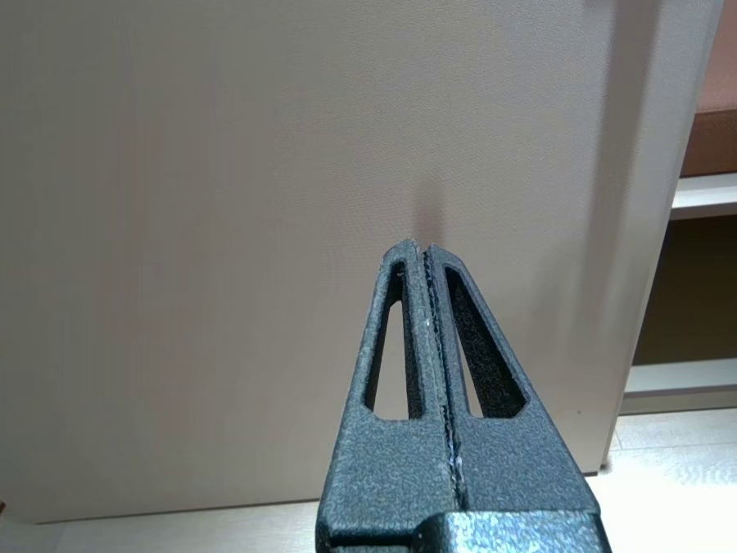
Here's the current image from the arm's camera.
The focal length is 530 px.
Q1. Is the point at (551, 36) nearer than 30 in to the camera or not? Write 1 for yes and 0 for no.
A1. 1

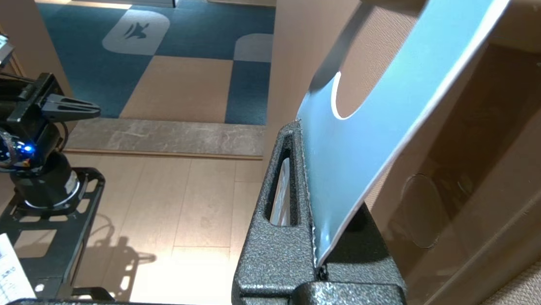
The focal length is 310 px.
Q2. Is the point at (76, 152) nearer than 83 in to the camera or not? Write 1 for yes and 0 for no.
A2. 1

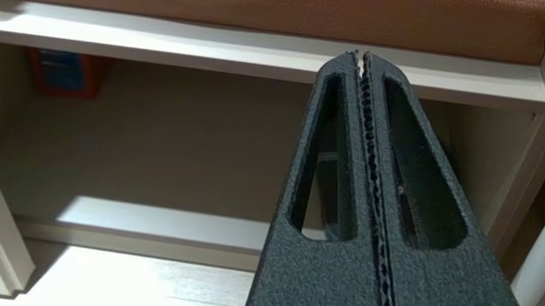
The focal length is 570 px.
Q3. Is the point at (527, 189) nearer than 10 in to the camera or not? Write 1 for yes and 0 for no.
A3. 0

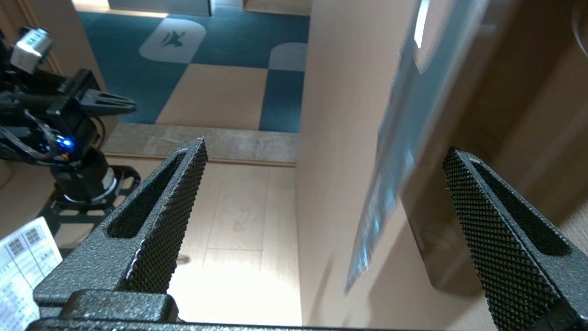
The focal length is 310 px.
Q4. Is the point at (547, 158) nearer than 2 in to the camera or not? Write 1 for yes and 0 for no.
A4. 0

